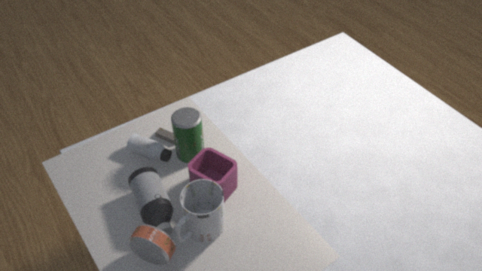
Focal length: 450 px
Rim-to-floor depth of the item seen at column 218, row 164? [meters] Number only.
0.06
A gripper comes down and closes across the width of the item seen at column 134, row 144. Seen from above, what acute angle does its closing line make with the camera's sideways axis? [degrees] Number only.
65
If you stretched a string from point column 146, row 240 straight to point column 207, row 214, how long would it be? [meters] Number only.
0.12
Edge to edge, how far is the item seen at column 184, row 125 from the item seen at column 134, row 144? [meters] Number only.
0.01
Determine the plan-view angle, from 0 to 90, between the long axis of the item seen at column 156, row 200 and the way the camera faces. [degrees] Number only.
25
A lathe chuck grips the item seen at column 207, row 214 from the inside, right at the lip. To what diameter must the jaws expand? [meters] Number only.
0.08
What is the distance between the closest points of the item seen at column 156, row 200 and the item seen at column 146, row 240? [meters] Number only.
0.01
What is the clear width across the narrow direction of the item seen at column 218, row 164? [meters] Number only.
0.06
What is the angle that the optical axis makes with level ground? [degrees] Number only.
46
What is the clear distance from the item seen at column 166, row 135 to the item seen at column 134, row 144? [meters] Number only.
0.03
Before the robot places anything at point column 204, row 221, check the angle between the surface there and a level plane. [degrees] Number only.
89
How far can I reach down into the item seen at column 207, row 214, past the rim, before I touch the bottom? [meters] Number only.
0.10
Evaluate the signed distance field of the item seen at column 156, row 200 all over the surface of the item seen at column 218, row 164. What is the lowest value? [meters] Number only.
0.06
